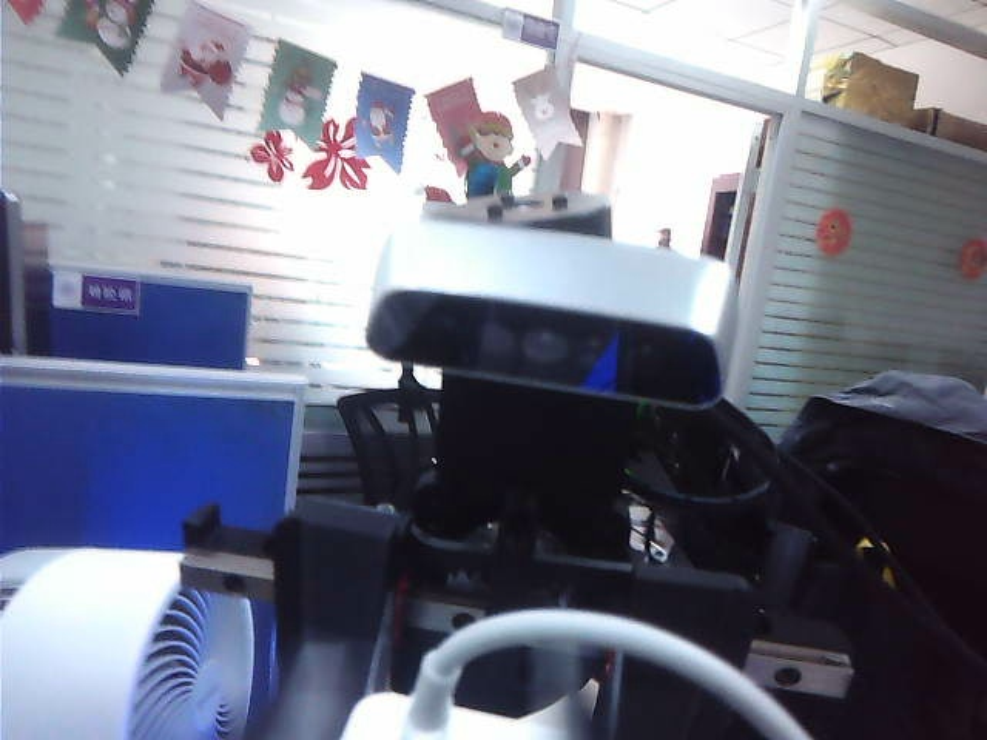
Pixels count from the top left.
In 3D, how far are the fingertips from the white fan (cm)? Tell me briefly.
Around 42.3cm to the white fan.
